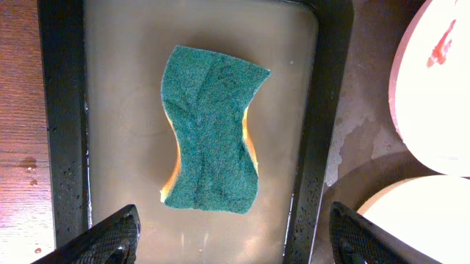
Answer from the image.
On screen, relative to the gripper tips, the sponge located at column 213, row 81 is higher.
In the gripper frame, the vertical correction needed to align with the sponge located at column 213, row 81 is 32 mm up.
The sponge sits 161 mm from the camera.
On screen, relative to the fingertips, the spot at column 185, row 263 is lower.
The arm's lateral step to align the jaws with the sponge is 15 mm left.
